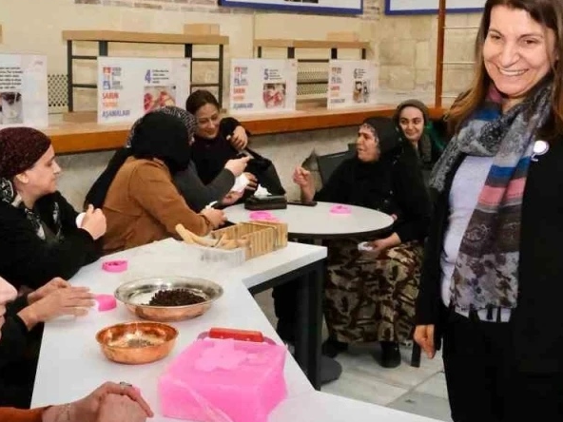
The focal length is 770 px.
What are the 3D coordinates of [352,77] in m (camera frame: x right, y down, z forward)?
(0.60, -1.14, 6.70)

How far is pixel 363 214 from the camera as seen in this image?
12.0ft

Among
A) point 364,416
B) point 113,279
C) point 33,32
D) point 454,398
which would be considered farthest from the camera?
point 33,32

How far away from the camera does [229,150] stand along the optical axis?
4.75 m

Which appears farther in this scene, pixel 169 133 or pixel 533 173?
pixel 169 133

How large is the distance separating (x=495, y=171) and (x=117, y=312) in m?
1.04

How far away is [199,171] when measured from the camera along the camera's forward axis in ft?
15.2

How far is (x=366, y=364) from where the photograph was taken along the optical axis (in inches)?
143

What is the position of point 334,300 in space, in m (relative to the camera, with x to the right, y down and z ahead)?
(0.25, 0.42, 3.64)

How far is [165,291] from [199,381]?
702mm

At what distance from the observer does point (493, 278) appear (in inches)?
60.9

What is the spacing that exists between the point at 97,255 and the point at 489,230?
1.42 meters

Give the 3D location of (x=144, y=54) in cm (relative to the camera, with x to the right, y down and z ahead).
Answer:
(-103, -117, 579)

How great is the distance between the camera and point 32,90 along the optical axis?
414cm

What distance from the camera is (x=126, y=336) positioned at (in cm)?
175

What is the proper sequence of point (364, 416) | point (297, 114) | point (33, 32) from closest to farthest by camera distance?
point (364, 416), point (33, 32), point (297, 114)

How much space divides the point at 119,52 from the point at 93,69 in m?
0.29

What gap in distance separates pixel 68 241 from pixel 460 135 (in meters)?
1.34

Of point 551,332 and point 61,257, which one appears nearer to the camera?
point 551,332

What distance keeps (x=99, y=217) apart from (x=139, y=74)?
2258 millimetres

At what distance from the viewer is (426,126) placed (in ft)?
17.6

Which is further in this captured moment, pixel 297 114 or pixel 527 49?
pixel 297 114

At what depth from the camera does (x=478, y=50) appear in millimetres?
1583
